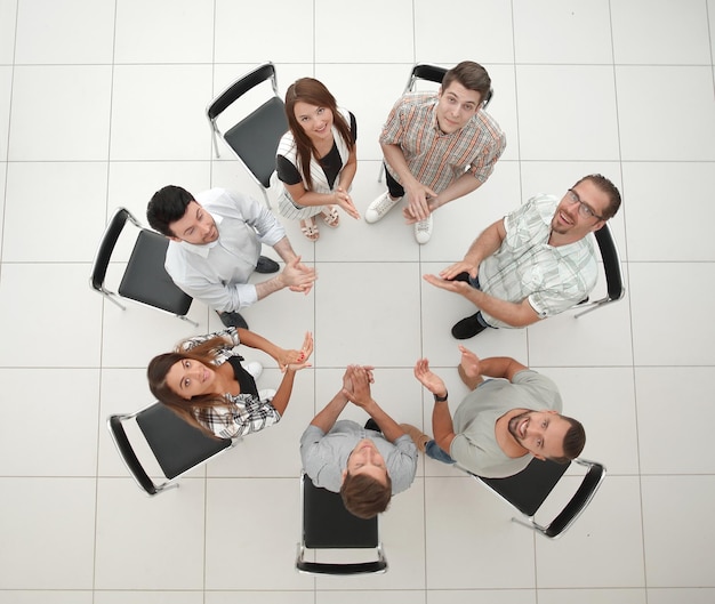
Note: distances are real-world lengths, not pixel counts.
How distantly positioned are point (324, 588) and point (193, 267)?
2129 mm

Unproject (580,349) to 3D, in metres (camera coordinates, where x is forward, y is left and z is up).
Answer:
(3.26, -1.47, -0.32)

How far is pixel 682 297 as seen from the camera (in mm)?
3320

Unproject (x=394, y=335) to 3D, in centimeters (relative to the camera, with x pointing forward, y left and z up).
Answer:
(324, -24, -22)

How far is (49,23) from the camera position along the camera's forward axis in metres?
3.45

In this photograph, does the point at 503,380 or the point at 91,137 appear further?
the point at 91,137

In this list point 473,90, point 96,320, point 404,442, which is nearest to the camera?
point 473,90

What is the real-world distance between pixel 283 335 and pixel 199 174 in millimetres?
1242

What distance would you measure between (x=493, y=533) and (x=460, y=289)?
1.74m

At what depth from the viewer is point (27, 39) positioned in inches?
135

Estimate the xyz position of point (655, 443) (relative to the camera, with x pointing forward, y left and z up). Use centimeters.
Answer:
(322, -193, -92)

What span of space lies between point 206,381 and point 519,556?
7.42ft

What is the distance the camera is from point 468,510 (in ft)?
10.2

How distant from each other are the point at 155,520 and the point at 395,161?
2.60 meters

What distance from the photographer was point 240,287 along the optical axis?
262 cm

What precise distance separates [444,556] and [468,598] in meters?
0.29

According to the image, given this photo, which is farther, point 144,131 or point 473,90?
point 144,131

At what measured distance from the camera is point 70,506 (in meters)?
3.10

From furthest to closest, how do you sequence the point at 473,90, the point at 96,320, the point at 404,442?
1. the point at 96,320
2. the point at 404,442
3. the point at 473,90

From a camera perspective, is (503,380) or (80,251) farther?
(80,251)

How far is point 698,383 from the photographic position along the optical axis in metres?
3.26

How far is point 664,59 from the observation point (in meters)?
3.51

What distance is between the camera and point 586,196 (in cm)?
206
